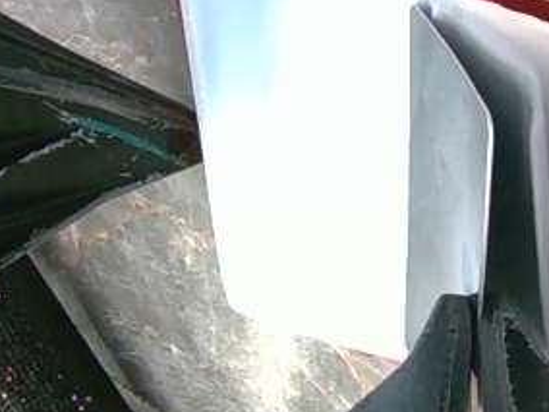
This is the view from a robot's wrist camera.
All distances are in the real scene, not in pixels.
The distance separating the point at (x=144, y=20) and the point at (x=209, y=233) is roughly 2.4 inches.
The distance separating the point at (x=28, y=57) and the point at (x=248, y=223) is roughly 2.3 inches.
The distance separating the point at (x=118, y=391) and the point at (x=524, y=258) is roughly 9.0 inches.
